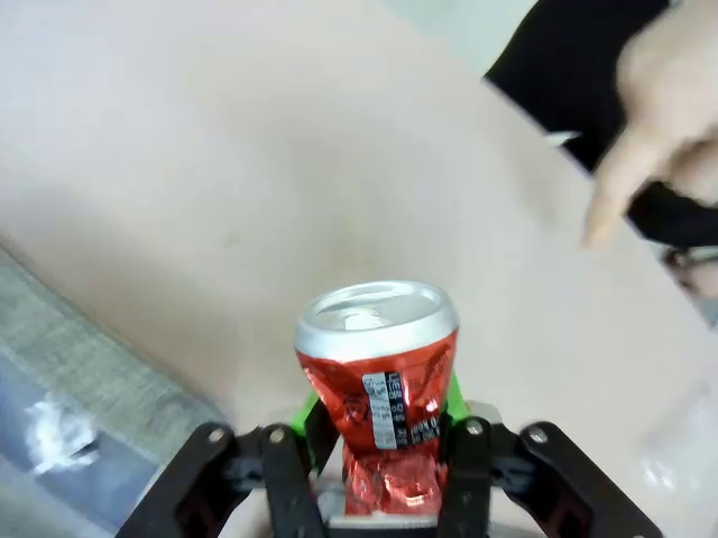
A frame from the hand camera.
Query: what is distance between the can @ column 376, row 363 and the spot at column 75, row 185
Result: approx. 233 mm
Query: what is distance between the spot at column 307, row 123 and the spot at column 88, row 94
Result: approx. 149 mm
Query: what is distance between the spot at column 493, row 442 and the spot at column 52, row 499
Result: approx. 379 mm
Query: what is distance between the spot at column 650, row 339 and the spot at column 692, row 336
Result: approx. 73 mm
